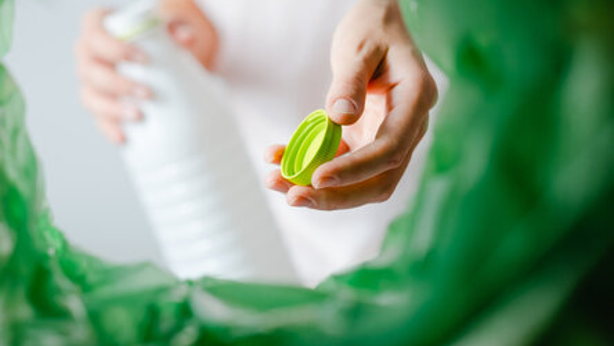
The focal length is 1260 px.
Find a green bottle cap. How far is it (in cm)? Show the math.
Position in the image: (310, 147)
Edge pixels: (289, 180), (328, 116)
Span in the image = sqrt((328 - 289)^2 + (180 - 116)^2) = 75 px
Physical span: about 3.9 cm
Distance from the camera = focal length * physical span / span in the image = 1260 * 3.9 / 75 = 65.5 cm
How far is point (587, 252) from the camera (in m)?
0.430
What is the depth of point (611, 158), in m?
0.422
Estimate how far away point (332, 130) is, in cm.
65.4
